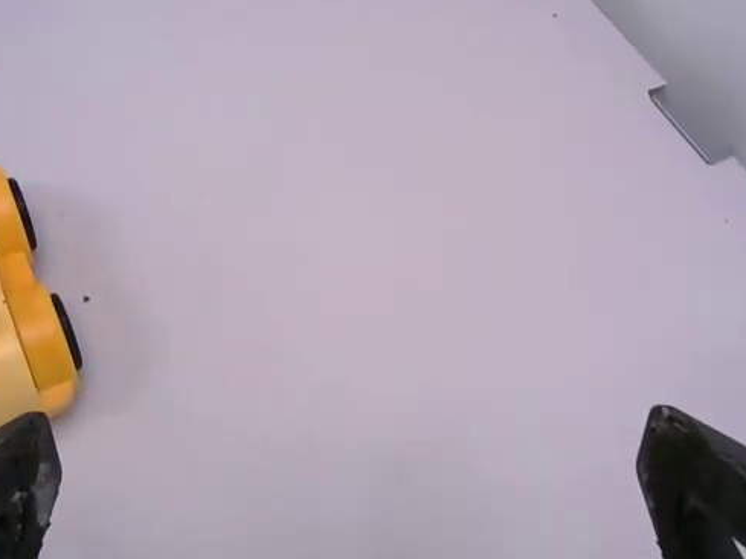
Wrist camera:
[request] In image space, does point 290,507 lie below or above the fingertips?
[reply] below
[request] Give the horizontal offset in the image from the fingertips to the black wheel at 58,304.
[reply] left 3.6 inches
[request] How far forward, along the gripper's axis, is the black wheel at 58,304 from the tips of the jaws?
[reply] ~3.5 inches
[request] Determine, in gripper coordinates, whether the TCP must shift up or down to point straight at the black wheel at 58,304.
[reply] down
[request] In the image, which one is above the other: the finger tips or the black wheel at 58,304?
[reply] the black wheel at 58,304
